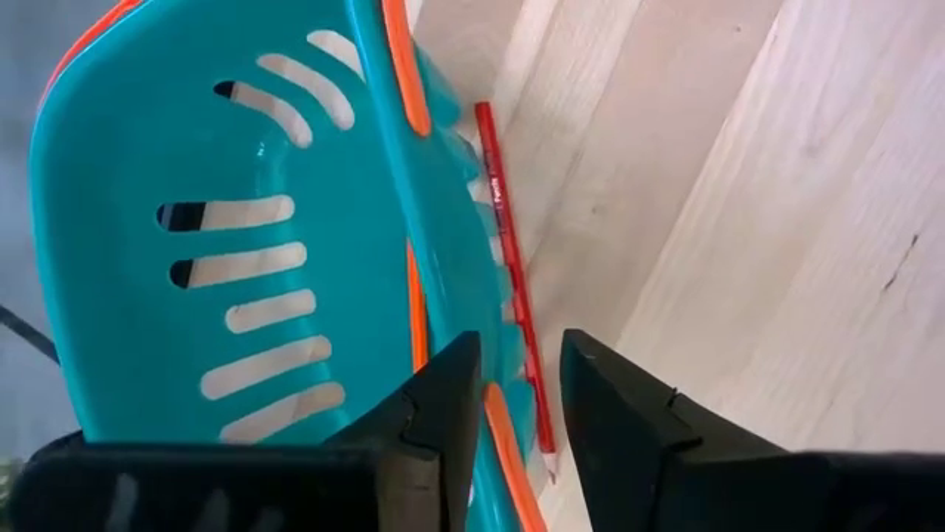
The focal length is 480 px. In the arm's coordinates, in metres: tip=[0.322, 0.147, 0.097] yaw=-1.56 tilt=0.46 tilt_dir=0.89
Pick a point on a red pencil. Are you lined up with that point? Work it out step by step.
Red pencil: pixel (483, 110)
Where the gripper would land: (587, 300)
Offset right in the picture ≈ -0.045 m
Offset up in the picture ≈ 0.083 m
Picture right, in the arm's axes = (cos(yaw), sin(yaw)) = (cos(-1.56), sin(-1.56)) = (0.011, -1.000)
Picture up, in the arm's axes = (-sin(yaw), cos(yaw)) = (1.000, 0.011)
Move = offset right × picture right + offset up × picture up = -0.045 × (0.011, -1.000) + 0.083 × (1.000, 0.011) = (0.083, 0.046) m
Goal = tip + move = (0.322, 0.147) + (0.083, 0.046) = (0.405, 0.193) m
Distance to move = √(0.083² + 0.046²) = 0.095 m
Lined up (within 0.02 m)? 0.095 ≥ 0.02, so no
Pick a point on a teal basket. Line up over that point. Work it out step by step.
Teal basket: pixel (149, 145)
Where the gripper would land: (587, 300)
Offset right in the picture ≈ -0.176 m
Offset up in the picture ≈ 0.069 m
Picture right, in the arm's axes = (cos(yaw), sin(yaw)) = (cos(-1.56), sin(-1.56)) = (0.011, -1.000)
Picture up, in the arm's axes = (-sin(yaw), cos(yaw)) = (1.000, 0.011)
Move = offset right × picture right + offset up × picture up = -0.176 × (0.011, -1.000) + 0.069 × (1.000, 0.011) = (0.067, 0.177) m
Goal = tip + move = (0.322, 0.147) + (0.067, 0.177) = (0.389, 0.324) m
Distance to move = √(0.067² + 0.177²) = 0.189 m
Lined up before the move (within 0.02 m)? 0.189 ≥ 0.02, so no
